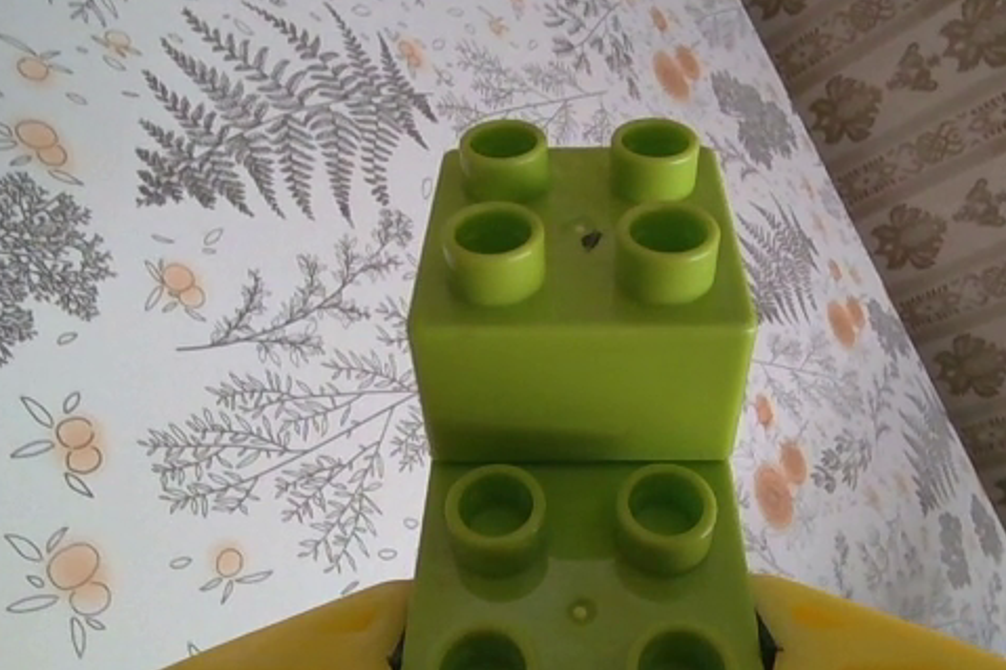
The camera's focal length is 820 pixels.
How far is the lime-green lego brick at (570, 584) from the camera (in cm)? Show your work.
Actual size: about 3.1 cm
Edges: (416, 584), (748, 584)
Apparent size = 748 - 416 = 332 px
Depth = focal length * actual size / apparent size = 820 * 3.1 / 332 = 7.7 cm
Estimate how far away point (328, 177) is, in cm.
33.3
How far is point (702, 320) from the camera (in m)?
0.073
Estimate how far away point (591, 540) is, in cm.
7.9
